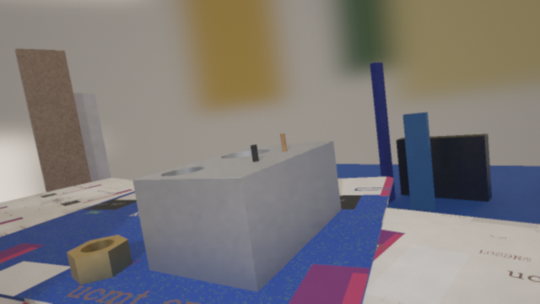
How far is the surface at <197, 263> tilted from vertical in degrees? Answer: 0
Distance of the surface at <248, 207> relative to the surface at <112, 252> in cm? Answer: 13
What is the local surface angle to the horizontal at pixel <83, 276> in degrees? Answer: 89
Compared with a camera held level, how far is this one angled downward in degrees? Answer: 6
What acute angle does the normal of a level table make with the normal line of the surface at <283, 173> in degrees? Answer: 90
